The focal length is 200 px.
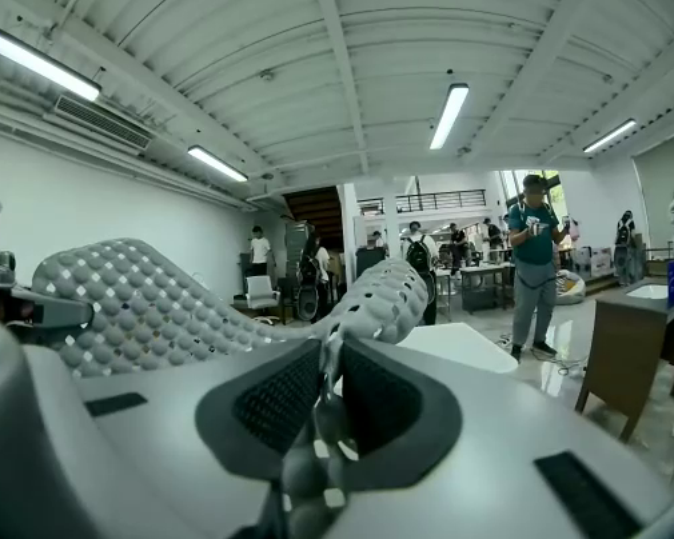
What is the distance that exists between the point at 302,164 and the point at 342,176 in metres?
0.741

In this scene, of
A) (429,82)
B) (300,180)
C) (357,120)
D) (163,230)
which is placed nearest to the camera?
(429,82)

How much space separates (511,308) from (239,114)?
15.591 ft

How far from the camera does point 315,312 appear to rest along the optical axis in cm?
272.6

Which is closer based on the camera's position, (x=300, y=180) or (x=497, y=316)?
(x=497, y=316)

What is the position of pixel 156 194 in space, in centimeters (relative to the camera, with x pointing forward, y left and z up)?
(226.4, 274.9, 105.6)

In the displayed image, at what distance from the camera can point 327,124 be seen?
2037 millimetres

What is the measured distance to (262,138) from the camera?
7.081 ft

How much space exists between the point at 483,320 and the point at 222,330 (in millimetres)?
3353

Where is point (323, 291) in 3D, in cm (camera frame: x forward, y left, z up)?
(286.9, 19.0, -31.7)

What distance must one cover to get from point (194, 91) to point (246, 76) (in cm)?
55.6

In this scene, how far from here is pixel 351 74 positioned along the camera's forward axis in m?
1.190

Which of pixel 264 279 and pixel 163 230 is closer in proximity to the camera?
pixel 163 230

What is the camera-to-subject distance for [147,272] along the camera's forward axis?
0.714 feet

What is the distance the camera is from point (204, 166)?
2.588 metres

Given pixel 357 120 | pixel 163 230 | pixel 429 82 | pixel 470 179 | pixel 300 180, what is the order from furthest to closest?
pixel 470 179, pixel 300 180, pixel 163 230, pixel 357 120, pixel 429 82

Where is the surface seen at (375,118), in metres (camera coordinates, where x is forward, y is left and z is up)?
(1.947, -0.476, 1.775)

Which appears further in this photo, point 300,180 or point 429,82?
point 300,180

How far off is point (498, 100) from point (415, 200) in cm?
313.9

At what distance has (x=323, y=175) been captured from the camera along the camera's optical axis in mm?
3343

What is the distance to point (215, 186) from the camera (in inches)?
125.67

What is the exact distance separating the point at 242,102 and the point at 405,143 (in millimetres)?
2254

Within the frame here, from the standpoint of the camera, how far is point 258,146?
7.635 ft
